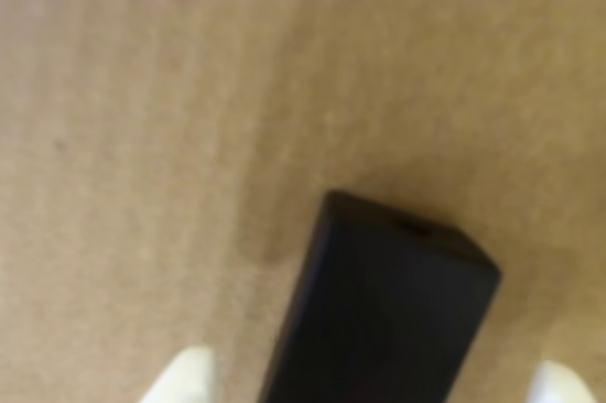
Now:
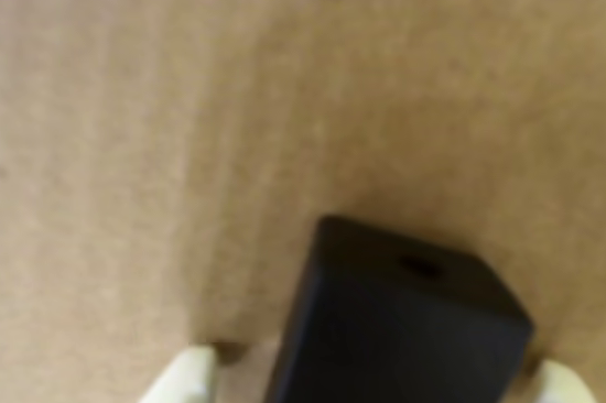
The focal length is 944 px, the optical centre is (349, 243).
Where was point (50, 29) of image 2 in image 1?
[115, 24]
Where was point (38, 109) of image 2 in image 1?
[98, 92]
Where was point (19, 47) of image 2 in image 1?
[88, 39]
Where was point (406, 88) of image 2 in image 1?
[399, 83]
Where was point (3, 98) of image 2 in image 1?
[71, 82]
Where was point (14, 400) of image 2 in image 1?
[50, 366]
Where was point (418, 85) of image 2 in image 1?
[409, 80]
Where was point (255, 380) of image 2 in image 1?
[265, 348]
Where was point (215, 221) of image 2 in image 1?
[238, 196]
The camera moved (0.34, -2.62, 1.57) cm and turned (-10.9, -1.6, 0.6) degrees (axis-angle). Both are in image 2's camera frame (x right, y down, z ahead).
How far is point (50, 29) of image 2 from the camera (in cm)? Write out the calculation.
Same point in image 1: (115, 24)
Lens distortion: small
Corrected for the turn = (115, 24) rotated by (10.9, 1.6, -0.6) degrees = (125, -172)
Shift in y = -172 - 29 = -201 px
Pixels from centre = -172 - 243 = -415 px
Depth = (focal length · move down - pixels from centre · move ahead) / shift = (944 · (-2.62) - (-415) · 1.57) / (-201) = (-2473.28 - (-651.55)) / (-201) = -1821.73 / (-201) = 9.1 cm
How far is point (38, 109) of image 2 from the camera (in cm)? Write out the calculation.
Same point in image 1: (98, 92)
Lens distortion: small
Corrected for the turn = (98, 92) rotated by (10.9, 1.6, -0.6) degrees = (112, -96)
Shift in y = -96 - 109 = -205 px
Pixels from centre = -96 - 243 = -339 px
Depth = (focal length · move down - pixels from centre · move ahead) / shift = (944 · (-2.62) - (-339) · 1.57) / (-205) = (-2473.28 - (-532.23)) / (-205) = -1941.05 / (-205) = 9.5 cm
